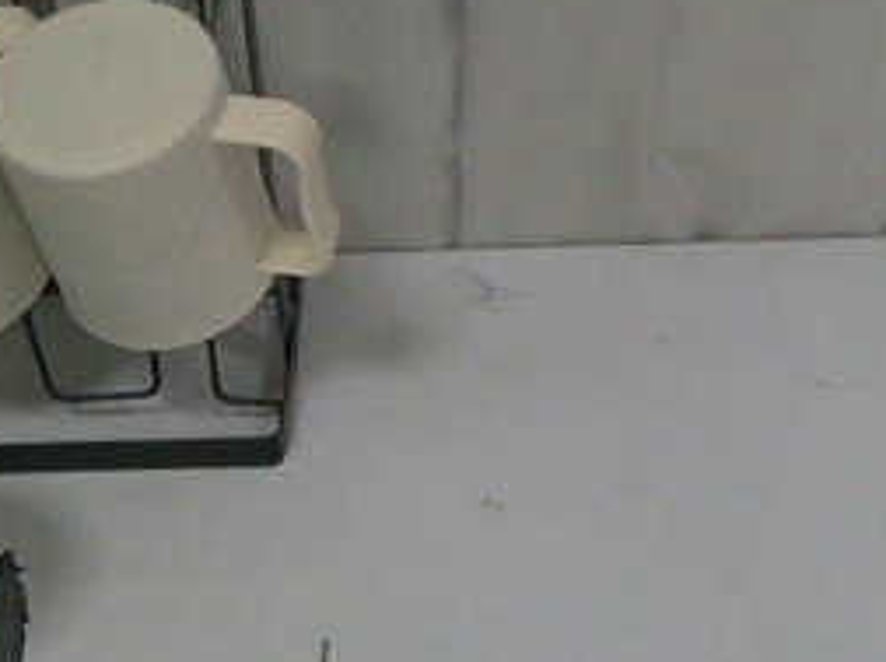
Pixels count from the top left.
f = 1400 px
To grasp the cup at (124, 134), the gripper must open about 3.5 inches.
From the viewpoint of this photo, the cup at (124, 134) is 16.6 inches away.
